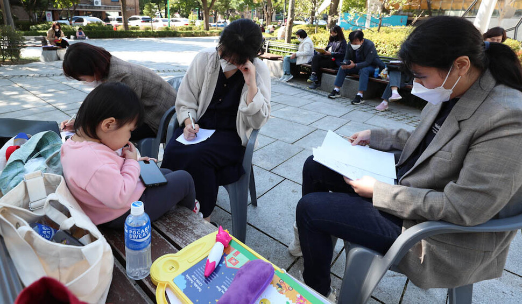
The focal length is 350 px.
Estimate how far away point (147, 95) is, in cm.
186.5
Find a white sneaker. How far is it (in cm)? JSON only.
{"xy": [295, 244], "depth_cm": 152.0}
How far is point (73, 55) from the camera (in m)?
1.597
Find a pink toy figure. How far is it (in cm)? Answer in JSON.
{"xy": [217, 251], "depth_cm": 88.7}
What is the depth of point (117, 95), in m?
1.037
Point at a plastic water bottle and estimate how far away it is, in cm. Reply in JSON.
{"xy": [138, 242], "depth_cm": 85.9}
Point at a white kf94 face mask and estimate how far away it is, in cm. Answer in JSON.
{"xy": [434, 92], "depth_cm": 109.7}
